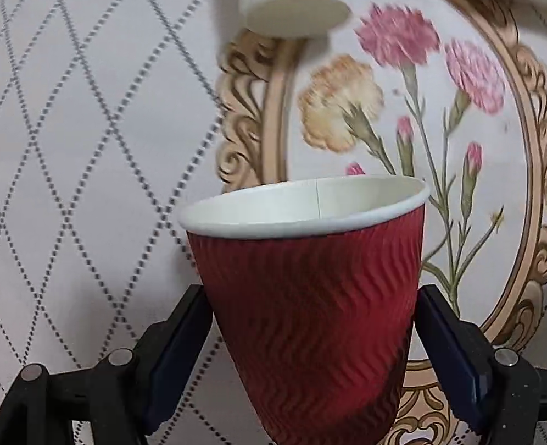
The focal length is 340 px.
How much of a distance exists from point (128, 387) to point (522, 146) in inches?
8.67

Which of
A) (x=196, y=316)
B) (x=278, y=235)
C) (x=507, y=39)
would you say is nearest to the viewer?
(x=278, y=235)

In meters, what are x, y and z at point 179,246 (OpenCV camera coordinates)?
(-0.050, 0.013, 0.173)

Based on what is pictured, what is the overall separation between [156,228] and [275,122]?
0.08m

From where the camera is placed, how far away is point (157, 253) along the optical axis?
17.4 cm

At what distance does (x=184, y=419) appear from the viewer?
0.18 metres

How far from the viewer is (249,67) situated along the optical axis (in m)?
0.17

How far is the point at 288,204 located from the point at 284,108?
5.0 centimetres

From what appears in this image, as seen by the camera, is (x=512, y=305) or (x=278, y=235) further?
(x=512, y=305)

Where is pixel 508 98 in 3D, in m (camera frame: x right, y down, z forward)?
(0.140, -0.073, 0.157)

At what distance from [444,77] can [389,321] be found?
0.475 ft

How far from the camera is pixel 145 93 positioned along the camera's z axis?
0.562ft

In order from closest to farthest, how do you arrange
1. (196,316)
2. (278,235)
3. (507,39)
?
(278,235)
(196,316)
(507,39)

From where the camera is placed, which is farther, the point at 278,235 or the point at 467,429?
the point at 467,429

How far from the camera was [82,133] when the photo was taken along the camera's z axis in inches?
6.89

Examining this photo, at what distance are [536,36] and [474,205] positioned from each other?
138 millimetres

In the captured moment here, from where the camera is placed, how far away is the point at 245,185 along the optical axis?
169 millimetres

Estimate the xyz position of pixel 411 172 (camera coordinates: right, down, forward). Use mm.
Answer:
(71, -25, 163)

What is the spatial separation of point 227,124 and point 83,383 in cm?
13.7

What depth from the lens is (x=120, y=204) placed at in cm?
17.4

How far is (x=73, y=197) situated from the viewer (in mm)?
177

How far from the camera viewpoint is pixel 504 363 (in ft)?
0.21

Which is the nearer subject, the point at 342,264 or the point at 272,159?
the point at 342,264
